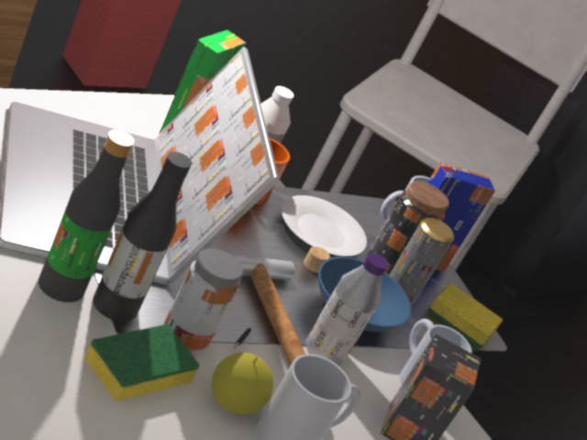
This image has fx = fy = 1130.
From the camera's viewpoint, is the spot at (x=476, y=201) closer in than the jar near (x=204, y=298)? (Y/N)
N.

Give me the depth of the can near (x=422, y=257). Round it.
Approx. 1.6 metres.

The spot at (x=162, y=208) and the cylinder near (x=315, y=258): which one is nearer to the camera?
The spot at (x=162, y=208).

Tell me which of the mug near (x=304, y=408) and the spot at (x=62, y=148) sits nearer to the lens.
The mug near (x=304, y=408).

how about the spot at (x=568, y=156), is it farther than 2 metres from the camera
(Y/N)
Y.

